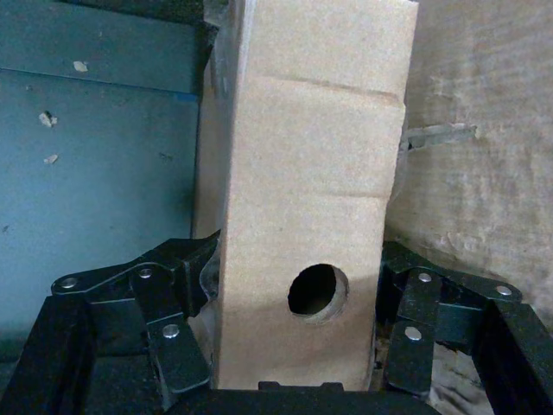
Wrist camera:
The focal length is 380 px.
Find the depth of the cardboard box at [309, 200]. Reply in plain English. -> 4.4 in or so.
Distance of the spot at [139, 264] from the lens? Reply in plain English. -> Roughly 4.5 in.
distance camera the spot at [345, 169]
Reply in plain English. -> I'd estimate 4.5 in.
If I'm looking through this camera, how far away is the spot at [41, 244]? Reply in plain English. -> Looks like 9.1 in.
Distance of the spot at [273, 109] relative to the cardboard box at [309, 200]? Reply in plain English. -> Somewhere around 1.1 in.
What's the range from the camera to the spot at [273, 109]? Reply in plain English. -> It's roughly 4.1 in from the lens.
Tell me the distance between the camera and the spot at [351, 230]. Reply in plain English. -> Looks like 4.6 in.
